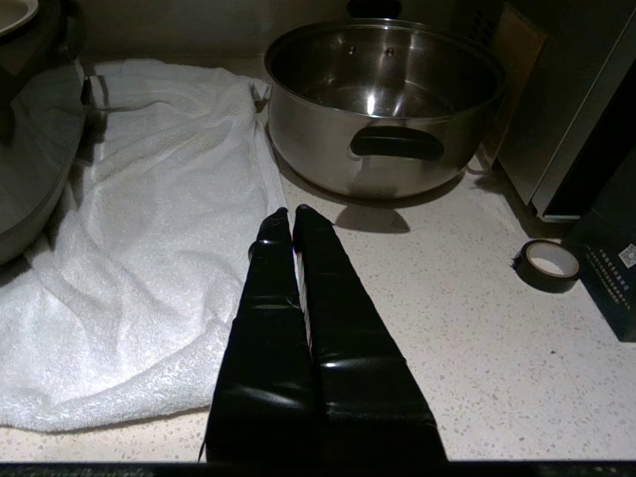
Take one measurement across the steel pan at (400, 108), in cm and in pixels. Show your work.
Actual span: about 20.9 cm
Edge pixels: (268, 108), (490, 108)
Apparent span = 490 - 268 = 222 px
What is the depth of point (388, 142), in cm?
32.6
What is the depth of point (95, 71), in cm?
62.1
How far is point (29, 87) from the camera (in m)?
0.342
